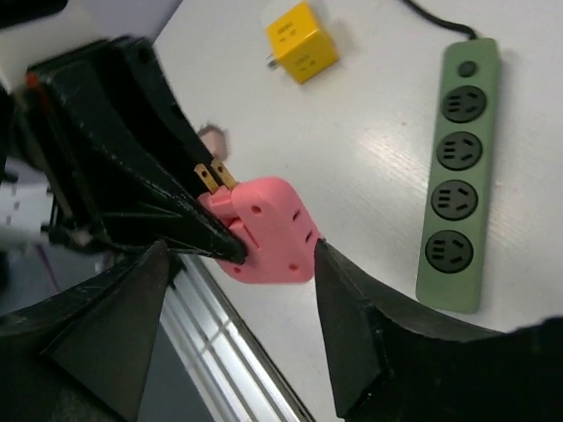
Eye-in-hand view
How far is the yellow adapter from where the picture was taken? (in cm) Use a full sentence.
Answer:
From the viewpoint of this photo, the yellow adapter is 44.6 cm away.
How wide should I open the fingers to get around the yellow adapter? (in cm) Use a full sentence.
Answer:
A grasp on the yellow adapter requires a jaw opening of about 6.3 cm.
